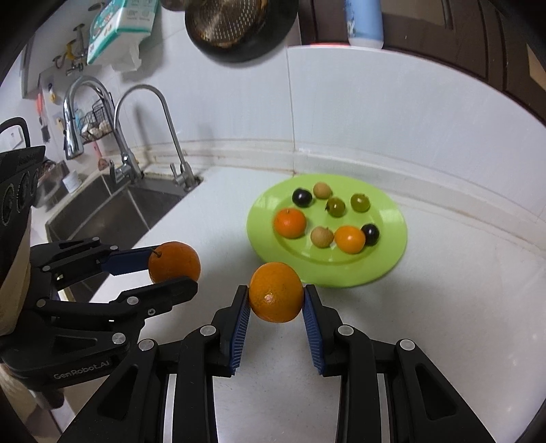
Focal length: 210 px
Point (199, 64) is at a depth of 30.6 cm.
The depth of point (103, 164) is 71.7 cm.
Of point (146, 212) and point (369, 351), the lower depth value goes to point (369, 351).
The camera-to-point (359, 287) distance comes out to 21.6 cm.
